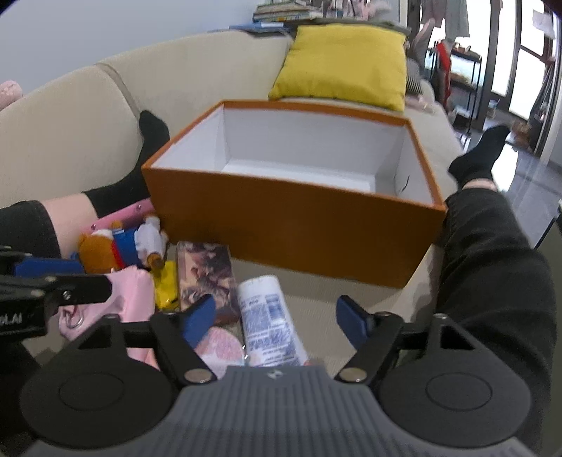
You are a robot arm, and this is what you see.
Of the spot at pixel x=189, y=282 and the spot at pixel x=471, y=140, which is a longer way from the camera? Between the spot at pixel x=189, y=282 and the spot at pixel x=471, y=140, the greater distance from the camera belongs to the spot at pixel x=471, y=140.
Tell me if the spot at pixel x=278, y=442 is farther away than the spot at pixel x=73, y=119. No
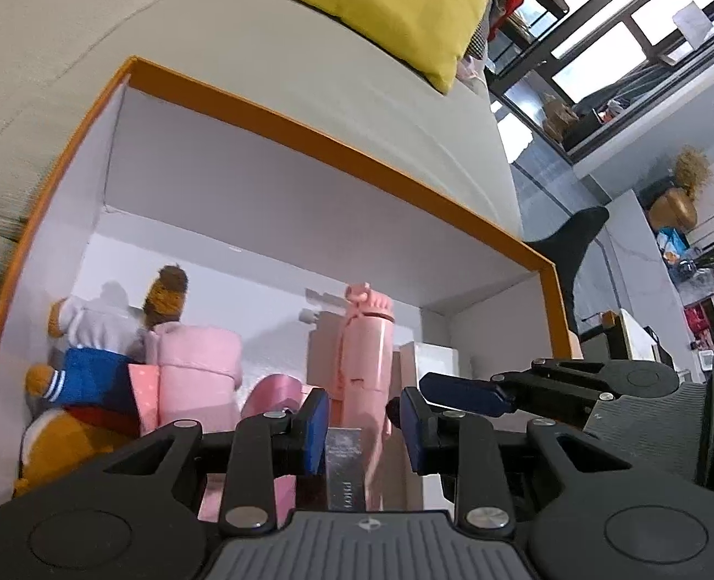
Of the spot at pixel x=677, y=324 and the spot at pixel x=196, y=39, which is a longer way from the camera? Between the spot at pixel x=677, y=324 and the spot at pixel x=196, y=39, the greater distance from the camera belongs to the spot at pixel x=677, y=324.
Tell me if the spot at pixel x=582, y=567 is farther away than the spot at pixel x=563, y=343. No
